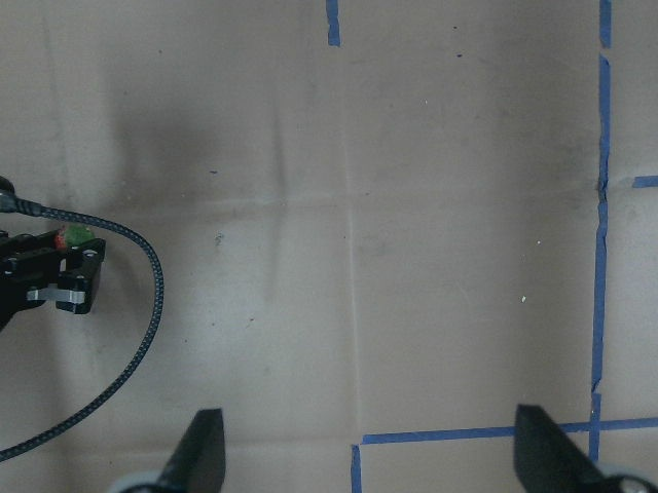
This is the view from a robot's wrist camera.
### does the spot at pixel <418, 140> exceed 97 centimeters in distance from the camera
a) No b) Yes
a)

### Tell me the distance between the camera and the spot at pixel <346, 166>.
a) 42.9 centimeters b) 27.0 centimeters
a)

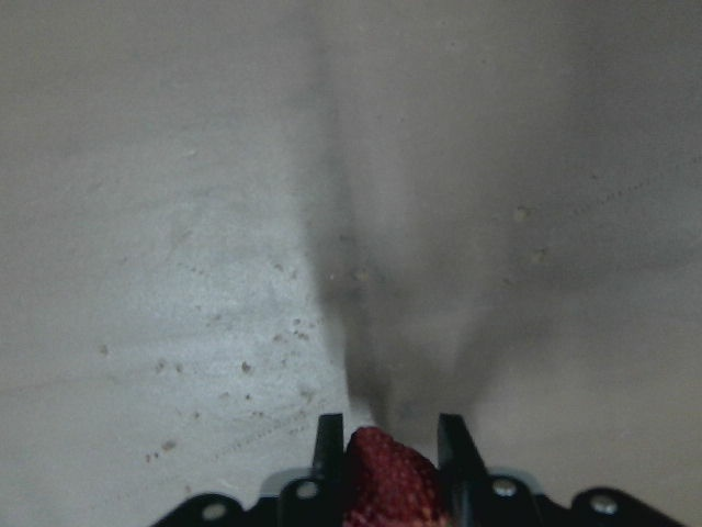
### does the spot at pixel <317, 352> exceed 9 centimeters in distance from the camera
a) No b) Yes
b)

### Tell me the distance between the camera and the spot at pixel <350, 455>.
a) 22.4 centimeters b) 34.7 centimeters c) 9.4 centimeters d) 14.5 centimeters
d)

